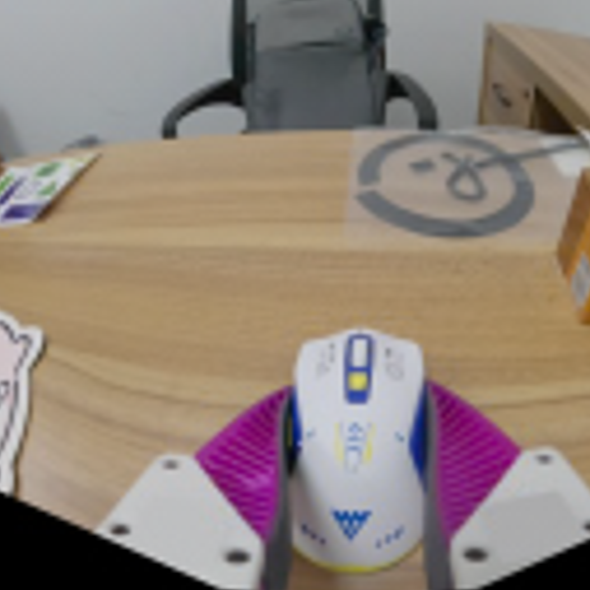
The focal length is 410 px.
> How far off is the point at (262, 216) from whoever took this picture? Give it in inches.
approx. 12.8 inches
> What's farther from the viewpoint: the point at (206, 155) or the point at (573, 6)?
the point at (573, 6)
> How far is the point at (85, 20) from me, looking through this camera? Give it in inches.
approx. 50.2 inches
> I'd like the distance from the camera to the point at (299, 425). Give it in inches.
approx. 5.1 inches
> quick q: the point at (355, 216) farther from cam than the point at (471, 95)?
no
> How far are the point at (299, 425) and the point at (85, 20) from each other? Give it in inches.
approx. 74.5 inches
